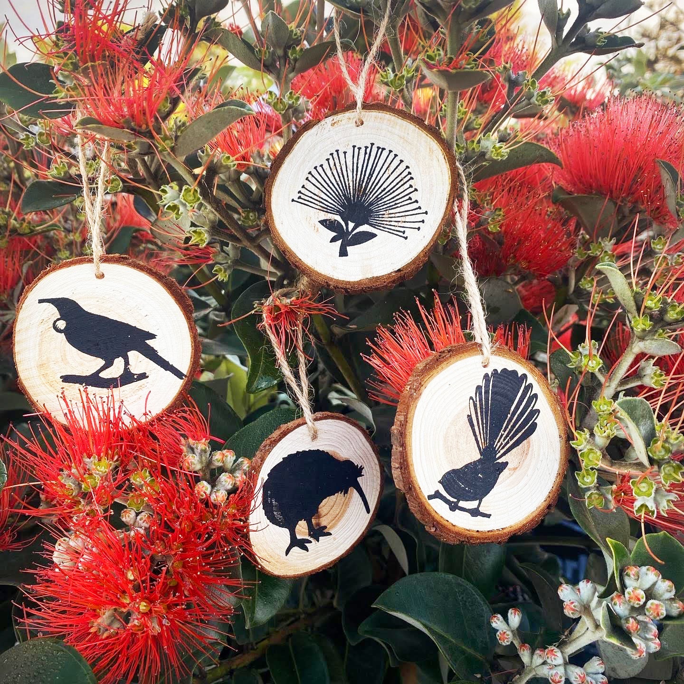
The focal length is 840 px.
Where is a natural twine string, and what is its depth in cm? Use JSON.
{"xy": [470, 274], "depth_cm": 30.8}
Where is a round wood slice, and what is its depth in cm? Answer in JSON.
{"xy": [481, 452], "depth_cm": 30.7}
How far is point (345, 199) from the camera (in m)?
0.322
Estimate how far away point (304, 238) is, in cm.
32.0
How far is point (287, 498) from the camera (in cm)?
32.4
